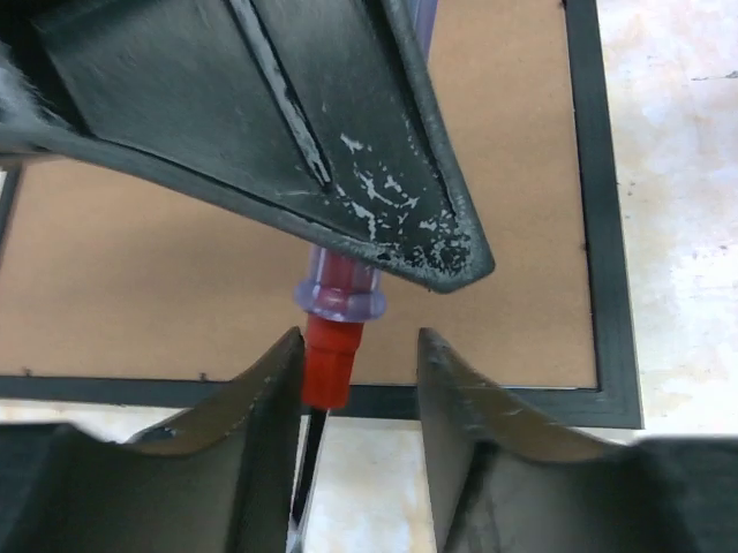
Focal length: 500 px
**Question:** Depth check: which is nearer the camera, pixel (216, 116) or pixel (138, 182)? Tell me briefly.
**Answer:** Pixel (216, 116) is nearer the lens.

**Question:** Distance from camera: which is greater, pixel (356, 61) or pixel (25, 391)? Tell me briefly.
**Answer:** Pixel (25, 391) lies farther out.

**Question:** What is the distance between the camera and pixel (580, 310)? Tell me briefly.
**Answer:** Around 23.4 cm.

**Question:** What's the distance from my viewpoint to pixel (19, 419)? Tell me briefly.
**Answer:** Around 33.1 cm.

